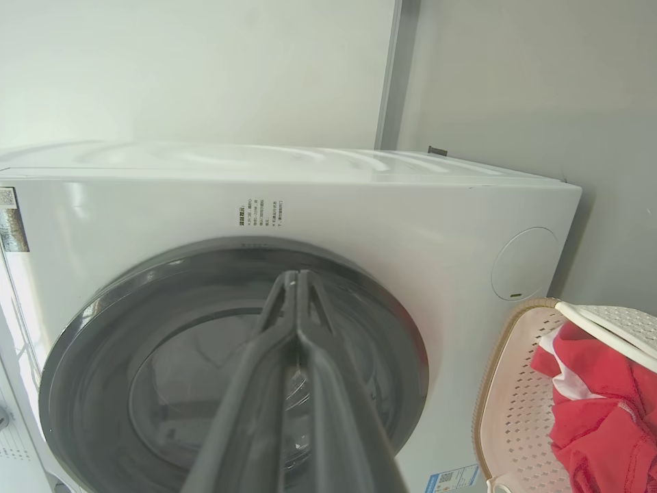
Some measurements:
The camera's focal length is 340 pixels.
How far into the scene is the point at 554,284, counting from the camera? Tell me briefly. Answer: Looks like 52.4 centimetres.
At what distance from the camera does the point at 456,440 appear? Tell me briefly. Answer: 59.1 centimetres or so.
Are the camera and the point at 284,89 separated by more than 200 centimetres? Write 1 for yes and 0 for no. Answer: 0
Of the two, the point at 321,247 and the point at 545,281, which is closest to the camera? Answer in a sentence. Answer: It looks like the point at 321,247 is nearer.
